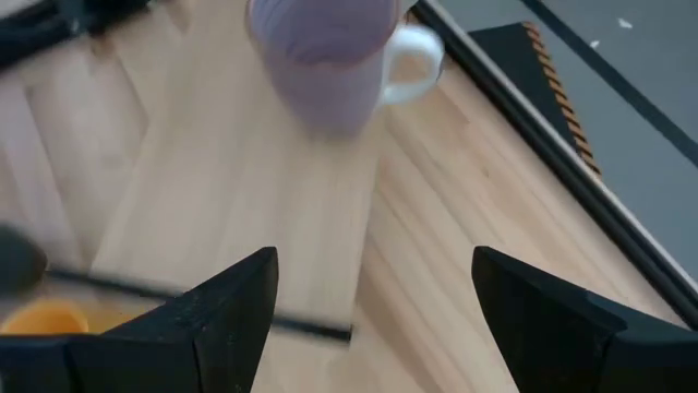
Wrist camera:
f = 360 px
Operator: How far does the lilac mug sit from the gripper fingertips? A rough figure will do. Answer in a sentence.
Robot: The gap between the jaw tips and the lilac mug is about 190 millimeters.
